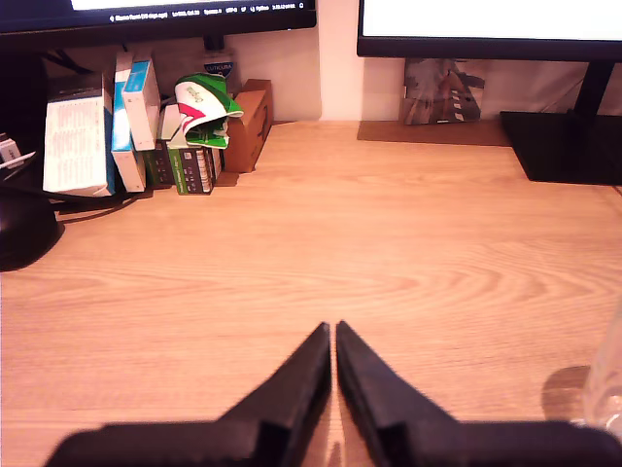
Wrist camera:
**Report the depth value at the spot at pixel <16, 342>. (Unit: centimeters) A rough figure will do.**
28 cm

**Give me the depth of the spot at pixel <415, 119>. (Unit: centimeters) A rough figure will do.**
57 cm

**From this vantage point, how far off is the spot at pixel <131, 330> (centimeters)? A rough figure will do.**
28 cm

**Tell me the depth offset from the spot at pixel <540, 327> to the spot at pixel <562, 37>. (Unit: centimeters) A rough figure will do.**
12 cm

**Checking: how far is the spot at pixel <161, 370> from my camera right now (centimeters)? A rough figure will do.**
26 cm

**distance from the spot at pixel <131, 330> to the spot at pixel <540, 327> (centimeters)? A rough figure will do.**
26 cm

